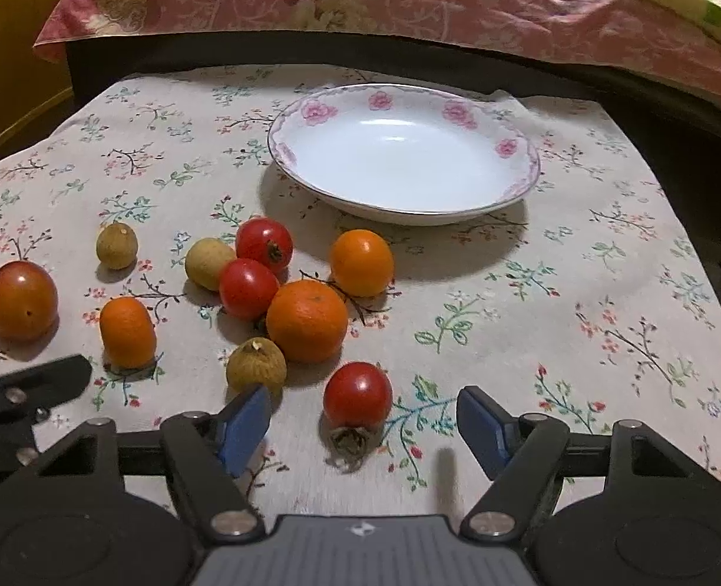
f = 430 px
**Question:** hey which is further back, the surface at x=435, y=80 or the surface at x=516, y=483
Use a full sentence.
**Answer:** Between the surface at x=435, y=80 and the surface at x=516, y=483, the more distant from the lens is the surface at x=435, y=80.

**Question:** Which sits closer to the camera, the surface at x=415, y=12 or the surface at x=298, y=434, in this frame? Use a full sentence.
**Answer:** Out of the surface at x=415, y=12 and the surface at x=298, y=434, closest to the camera is the surface at x=298, y=434.

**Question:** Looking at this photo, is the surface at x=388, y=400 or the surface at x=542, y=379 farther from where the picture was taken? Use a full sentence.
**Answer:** Measured from the camera, the farther of the surface at x=388, y=400 and the surface at x=542, y=379 is the surface at x=542, y=379.

